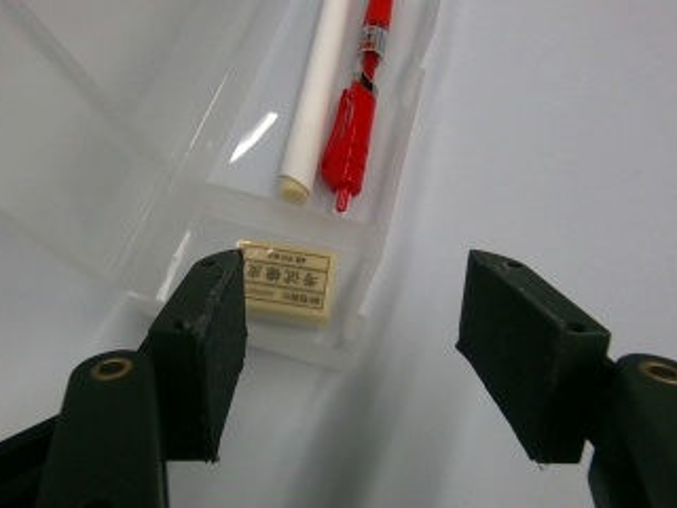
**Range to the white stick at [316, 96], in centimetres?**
18.1

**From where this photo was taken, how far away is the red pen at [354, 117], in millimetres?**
179

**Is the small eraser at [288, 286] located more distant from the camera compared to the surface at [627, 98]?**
no

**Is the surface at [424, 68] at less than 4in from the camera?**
no

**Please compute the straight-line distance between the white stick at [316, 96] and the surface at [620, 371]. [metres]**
0.146

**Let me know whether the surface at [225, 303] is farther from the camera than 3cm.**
yes

